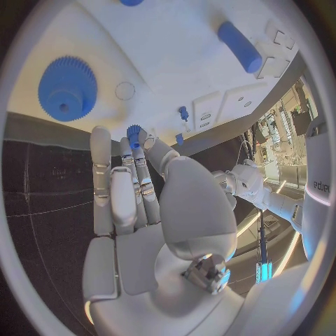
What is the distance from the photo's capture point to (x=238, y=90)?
0.122 metres

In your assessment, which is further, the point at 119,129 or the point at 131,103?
the point at 119,129

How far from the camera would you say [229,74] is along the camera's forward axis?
0.310ft

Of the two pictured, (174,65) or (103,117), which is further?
(103,117)

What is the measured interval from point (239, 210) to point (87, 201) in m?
1.806

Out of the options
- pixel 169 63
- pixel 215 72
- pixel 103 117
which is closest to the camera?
pixel 169 63

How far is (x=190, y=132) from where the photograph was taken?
0.916 ft

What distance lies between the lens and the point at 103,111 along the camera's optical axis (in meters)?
0.104

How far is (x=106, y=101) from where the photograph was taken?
9.2cm

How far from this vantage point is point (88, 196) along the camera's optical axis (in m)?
0.523

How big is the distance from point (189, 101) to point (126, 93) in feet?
0.342

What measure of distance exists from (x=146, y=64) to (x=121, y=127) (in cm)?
11.1

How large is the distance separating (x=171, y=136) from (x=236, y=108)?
0.621ft

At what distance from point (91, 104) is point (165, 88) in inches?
3.45

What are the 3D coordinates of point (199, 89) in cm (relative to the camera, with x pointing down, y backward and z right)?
(-9.7, -12.1, 5.4)

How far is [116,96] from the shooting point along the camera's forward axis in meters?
0.093

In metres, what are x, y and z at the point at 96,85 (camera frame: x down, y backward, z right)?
(-0.066, -0.066, -0.069)

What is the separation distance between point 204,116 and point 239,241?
318.5 centimetres

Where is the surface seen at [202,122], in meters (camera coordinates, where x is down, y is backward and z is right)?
(-0.090, -0.215, 0.094)

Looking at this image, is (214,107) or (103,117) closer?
(103,117)

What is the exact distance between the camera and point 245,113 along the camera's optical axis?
21.9 centimetres

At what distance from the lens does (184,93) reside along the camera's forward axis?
12.3cm

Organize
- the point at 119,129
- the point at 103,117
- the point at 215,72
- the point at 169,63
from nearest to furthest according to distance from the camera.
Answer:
the point at 169,63, the point at 215,72, the point at 103,117, the point at 119,129
